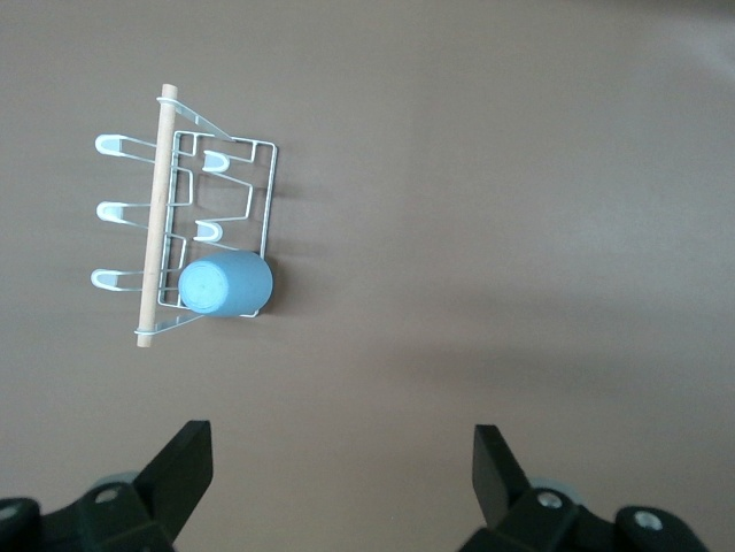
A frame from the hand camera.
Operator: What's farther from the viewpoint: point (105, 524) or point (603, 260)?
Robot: Point (603, 260)
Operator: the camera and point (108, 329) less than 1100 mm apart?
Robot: Yes
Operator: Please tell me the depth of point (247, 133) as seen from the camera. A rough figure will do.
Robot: 581 mm
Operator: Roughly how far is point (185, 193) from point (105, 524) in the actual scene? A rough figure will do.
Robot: 553 mm
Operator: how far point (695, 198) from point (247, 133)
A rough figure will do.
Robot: 594 mm
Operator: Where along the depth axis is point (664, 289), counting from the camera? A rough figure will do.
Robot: 589 mm
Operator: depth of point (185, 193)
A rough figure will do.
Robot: 586 mm
